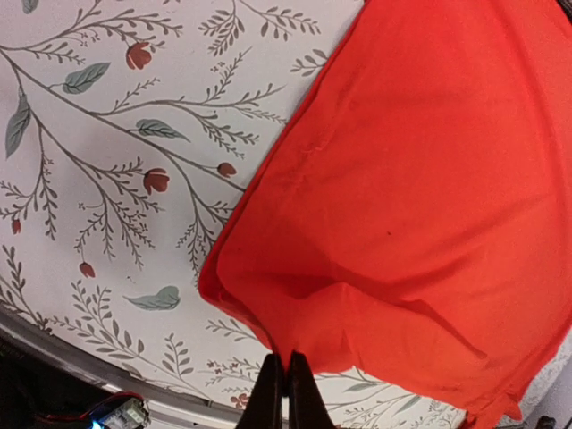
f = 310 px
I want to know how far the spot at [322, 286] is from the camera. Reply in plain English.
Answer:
The camera is 16.1 cm from the spot at [322, 286].
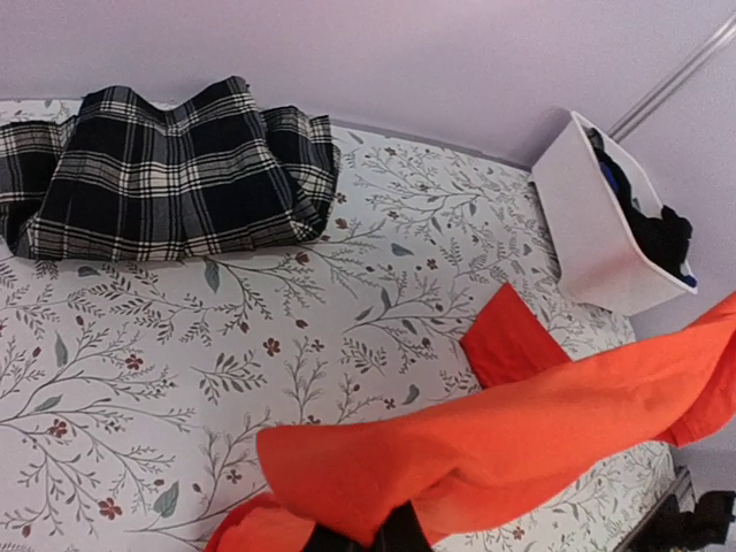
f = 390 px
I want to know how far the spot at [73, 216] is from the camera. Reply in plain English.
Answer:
The camera is 26.0 cm from the spot at [73, 216].
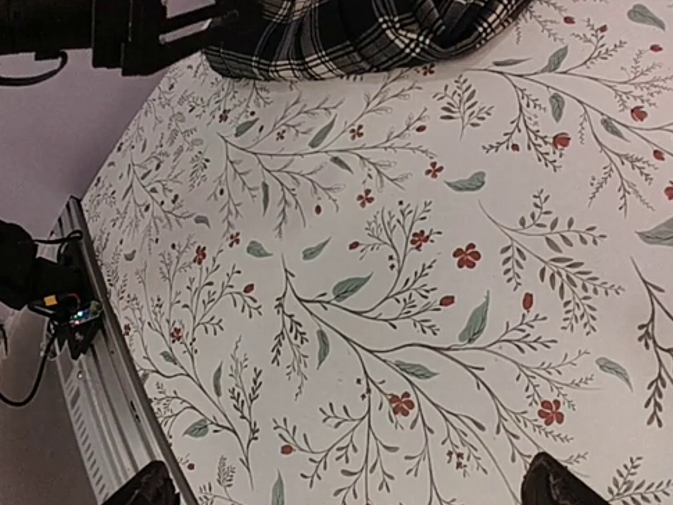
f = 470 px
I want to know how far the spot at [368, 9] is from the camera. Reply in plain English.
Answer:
The camera is 31.9 cm from the spot at [368, 9].
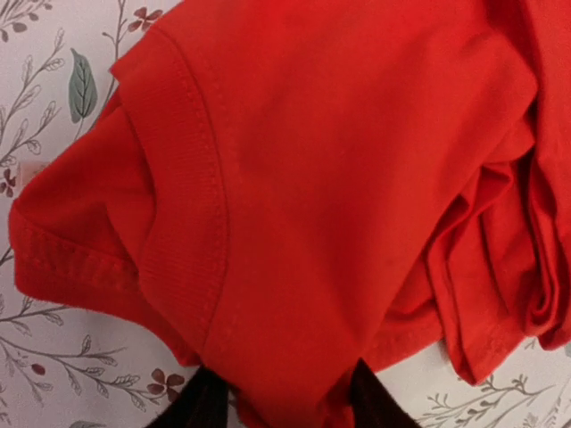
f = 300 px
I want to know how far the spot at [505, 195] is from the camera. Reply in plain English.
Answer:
The camera is 9.2 cm from the spot at [505, 195].
